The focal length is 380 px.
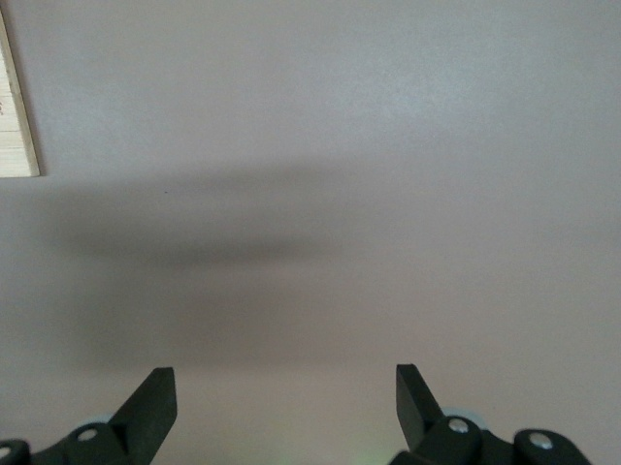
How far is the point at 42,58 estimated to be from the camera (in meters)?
0.497

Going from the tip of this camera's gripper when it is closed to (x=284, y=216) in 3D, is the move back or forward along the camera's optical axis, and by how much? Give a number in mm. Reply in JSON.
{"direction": "forward", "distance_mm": 368}

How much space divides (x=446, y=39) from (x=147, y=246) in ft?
1.632

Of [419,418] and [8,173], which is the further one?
[8,173]

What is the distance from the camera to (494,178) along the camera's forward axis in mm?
494

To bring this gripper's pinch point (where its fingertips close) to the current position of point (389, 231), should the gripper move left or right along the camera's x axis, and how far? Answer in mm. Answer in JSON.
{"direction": "right", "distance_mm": 118}

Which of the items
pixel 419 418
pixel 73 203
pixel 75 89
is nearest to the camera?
pixel 419 418

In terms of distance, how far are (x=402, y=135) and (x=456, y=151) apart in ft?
0.244

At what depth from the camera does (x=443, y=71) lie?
464mm

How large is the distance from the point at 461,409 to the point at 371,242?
312 mm

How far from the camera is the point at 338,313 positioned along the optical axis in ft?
1.858

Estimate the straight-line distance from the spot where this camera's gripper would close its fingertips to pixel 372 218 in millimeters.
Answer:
380

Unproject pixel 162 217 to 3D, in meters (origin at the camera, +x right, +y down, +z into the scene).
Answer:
(-0.220, -0.024, 0.547)

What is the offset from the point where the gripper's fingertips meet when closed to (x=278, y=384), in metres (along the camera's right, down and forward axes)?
(-0.045, 0.185, 0.446)

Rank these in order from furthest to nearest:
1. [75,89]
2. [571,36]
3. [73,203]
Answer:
1. [73,203]
2. [75,89]
3. [571,36]

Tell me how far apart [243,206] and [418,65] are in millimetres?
295

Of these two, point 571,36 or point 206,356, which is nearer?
point 571,36

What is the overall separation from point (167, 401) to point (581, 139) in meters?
0.548

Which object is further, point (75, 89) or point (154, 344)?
point (154, 344)

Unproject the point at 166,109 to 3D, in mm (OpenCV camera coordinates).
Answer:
(-198, -168, 504)

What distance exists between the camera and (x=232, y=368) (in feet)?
1.998

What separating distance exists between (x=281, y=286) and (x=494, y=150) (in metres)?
0.347

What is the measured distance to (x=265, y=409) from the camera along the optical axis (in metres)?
0.626

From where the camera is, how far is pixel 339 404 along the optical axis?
2.003 feet

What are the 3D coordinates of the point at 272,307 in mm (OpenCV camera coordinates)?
(-62, 112, 573)

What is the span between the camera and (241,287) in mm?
568

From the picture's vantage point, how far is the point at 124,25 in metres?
0.478
